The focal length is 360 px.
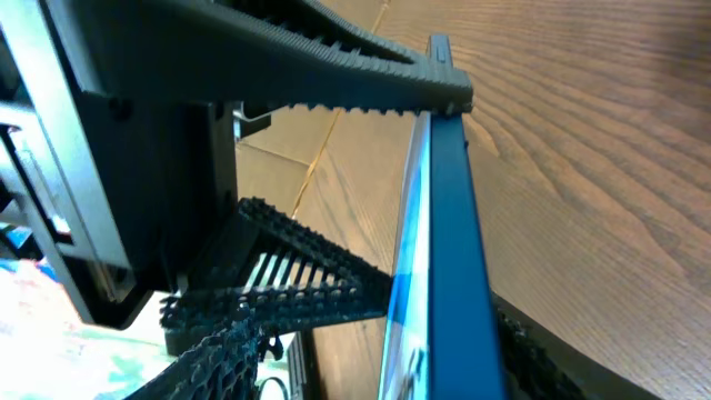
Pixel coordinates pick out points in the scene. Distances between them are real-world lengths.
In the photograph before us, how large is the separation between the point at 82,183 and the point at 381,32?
2.293ft

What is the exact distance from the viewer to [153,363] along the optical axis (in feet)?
3.360

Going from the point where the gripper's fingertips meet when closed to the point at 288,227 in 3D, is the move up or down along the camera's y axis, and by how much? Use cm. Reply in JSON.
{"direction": "up", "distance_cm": 2.3}

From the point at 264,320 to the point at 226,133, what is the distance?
2.76 inches

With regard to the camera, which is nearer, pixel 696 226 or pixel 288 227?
pixel 288 227

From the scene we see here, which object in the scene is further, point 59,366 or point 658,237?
point 59,366

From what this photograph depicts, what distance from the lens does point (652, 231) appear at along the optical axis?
19.1 cm

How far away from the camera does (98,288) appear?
109mm

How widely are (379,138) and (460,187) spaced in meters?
0.501

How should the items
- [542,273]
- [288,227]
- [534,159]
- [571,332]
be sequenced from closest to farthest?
[288,227]
[571,332]
[542,273]
[534,159]

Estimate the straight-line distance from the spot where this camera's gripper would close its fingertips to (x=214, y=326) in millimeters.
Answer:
49

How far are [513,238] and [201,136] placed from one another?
23.6 centimetres

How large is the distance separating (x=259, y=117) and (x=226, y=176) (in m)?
0.045

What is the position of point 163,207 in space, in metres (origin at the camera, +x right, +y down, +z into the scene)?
(-0.056, 0.003, 0.107)

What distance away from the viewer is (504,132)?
0.313 meters

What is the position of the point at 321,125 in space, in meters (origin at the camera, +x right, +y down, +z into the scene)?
(-0.067, -0.161, 0.792)

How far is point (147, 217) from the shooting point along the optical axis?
98mm

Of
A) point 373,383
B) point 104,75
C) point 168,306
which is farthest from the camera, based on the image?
point 373,383

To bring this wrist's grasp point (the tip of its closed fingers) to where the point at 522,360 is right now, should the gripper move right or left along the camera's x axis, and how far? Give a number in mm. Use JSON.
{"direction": "right", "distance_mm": 32}

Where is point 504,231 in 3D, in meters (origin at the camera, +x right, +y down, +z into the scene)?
(0.120, 0.026, 0.282)

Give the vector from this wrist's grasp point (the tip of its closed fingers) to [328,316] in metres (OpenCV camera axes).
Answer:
(-0.008, 0.005, 0.028)

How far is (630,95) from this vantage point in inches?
8.74

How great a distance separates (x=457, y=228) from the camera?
0.055 meters

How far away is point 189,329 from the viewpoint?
0.370 ft

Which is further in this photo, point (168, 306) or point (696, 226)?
point (696, 226)

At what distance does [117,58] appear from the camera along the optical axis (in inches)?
2.34

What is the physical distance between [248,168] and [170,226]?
723mm
